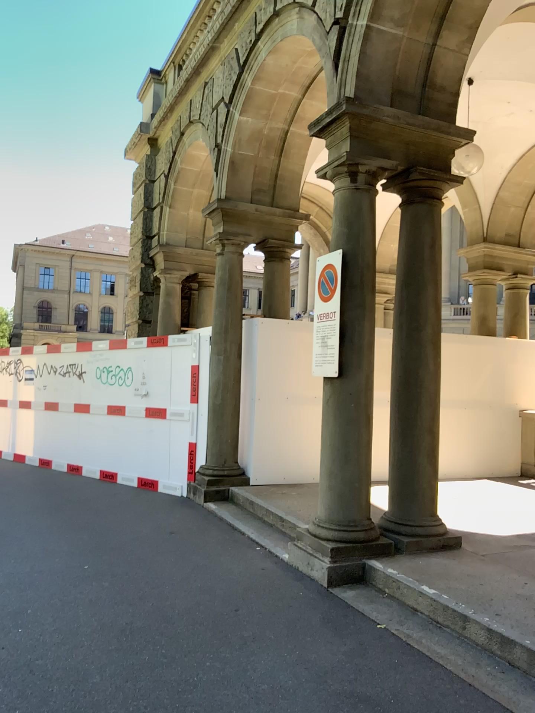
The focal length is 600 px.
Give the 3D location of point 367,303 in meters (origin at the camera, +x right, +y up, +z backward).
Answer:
(0.79, 0.40, -4.75)

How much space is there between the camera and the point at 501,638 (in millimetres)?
3312

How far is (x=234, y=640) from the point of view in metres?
3.48

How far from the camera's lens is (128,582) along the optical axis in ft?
14.5

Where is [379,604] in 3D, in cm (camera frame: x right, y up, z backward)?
(75, -169, -403)

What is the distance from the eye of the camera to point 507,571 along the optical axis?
4.29m

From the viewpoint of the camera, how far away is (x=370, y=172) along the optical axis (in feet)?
15.9

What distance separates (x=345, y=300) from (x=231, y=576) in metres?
2.31

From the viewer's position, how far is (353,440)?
4.72 metres

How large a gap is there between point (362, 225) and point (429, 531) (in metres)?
2.56

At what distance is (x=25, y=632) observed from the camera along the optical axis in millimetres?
3549

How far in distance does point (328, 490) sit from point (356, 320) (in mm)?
1385

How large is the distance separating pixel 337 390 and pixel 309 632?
1.84 m

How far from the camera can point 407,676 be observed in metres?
3.10

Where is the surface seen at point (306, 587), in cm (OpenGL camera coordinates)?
(27, -169, -432)

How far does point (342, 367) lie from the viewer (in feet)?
15.6

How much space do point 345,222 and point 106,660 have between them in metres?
3.54
